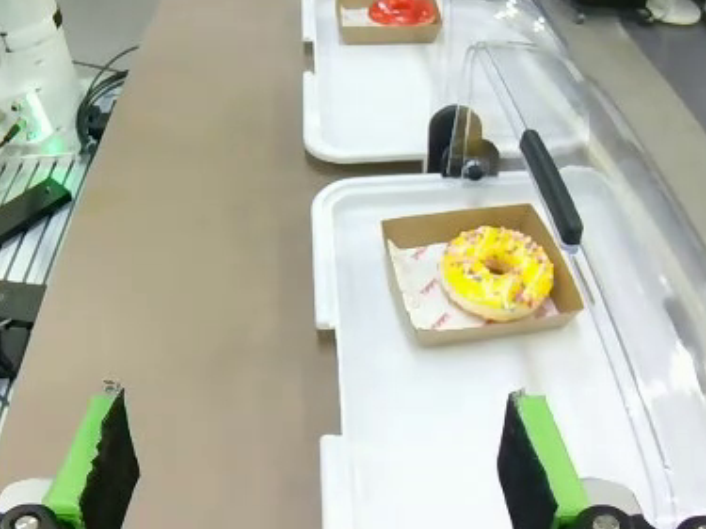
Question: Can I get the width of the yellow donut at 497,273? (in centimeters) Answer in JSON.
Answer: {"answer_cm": 9.2}

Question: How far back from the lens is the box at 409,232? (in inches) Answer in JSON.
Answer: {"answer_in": 23.5}

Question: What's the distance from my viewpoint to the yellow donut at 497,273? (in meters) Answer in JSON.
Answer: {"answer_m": 0.543}

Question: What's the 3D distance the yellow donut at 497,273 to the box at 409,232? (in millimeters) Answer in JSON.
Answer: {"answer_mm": 91}

